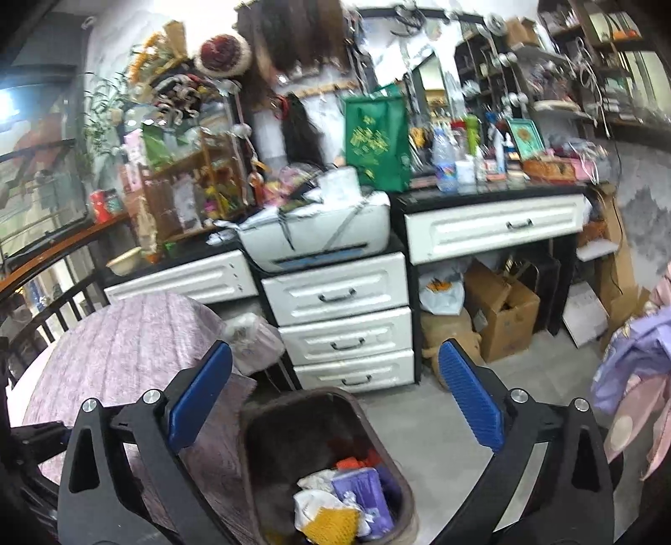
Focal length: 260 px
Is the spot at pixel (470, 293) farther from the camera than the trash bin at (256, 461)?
yes
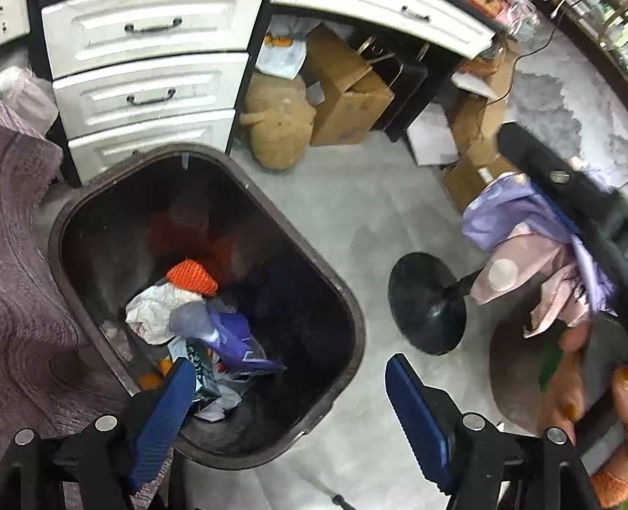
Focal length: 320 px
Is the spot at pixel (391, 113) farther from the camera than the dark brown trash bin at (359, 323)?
yes
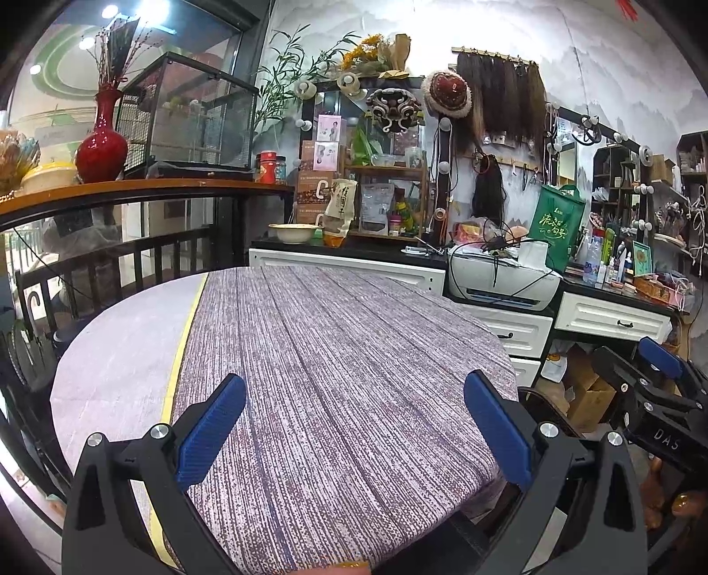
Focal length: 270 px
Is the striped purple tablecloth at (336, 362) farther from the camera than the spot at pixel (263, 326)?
no
